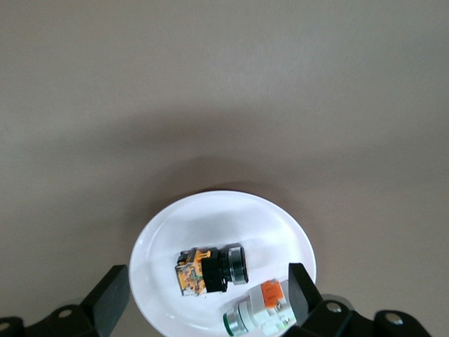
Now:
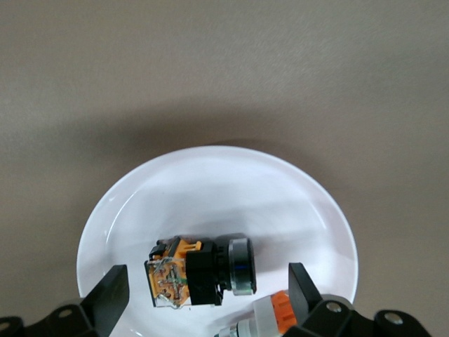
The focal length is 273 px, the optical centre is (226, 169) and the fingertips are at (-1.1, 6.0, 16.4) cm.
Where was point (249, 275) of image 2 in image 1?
[242, 271]
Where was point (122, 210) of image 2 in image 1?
[156, 234]
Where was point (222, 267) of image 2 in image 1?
[225, 267]
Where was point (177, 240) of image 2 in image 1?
[194, 251]
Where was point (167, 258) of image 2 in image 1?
[189, 263]
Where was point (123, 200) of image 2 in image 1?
[156, 227]
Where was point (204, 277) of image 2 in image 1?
[214, 274]
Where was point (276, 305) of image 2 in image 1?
[264, 290]
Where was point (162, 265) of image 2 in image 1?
[186, 268]
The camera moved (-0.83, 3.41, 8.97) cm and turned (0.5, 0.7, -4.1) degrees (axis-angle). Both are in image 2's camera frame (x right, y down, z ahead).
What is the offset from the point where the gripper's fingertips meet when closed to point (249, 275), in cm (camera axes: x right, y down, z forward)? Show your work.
Match in image 1: (242, 271)
Lens distortion: small, but the point shifts too little to triangulate reliably
Estimated depth: about 16.6 cm
Right of the camera = (x - centre x) * depth / focal length = (249 - 226) * 16.6 / 273 = 1.4 cm
Down from the camera = (y - centre y) * depth / focal length = (275 - 169) * 16.6 / 273 = 6.4 cm
From the fingertips = (right, down, depth) - fingertips = (1.4, 6.4, 16.6) - (-1.1, 6.0, 16.4) = (2.5, 0.4, 0.2) cm
Would closing now pinch that exact spot? maybe
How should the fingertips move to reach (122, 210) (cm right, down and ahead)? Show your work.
Match in image 1: (156, 234)
Lens distortion: small
Without the rotation = (156, 234) rotated by (-0.5, -0.7, 4.1) degrees = (148, 231)
Disparity in x = 148 - 122 = 26 px
Pixels from centre = 148 - 226 = -78 px
Depth = (focal length * move right - pixels from centre * move ahead) / disparity = (273 * (-0.83) - (-78) * 8.97) / 26 = (-226.59 - (-699.66)) / 26 = 473.07 / 26 = 18.2 cm
Right of the camera = (x - centre x) * depth / focal length = (122 - 226) * 18.2 / 273 = -6.9 cm
Down from the camera = (y - centre y) * depth / focal length = (210 - 169) * 18.2 / 273 = 2.7 cm
From the fingertips = (right, down, depth) - fingertips = (-6.9, 2.7, 18.2) - (-1.1, 6.0, 16.4) = (-5.8, -3.3, 1.8) cm
Would closing now pinch that exact spot? no
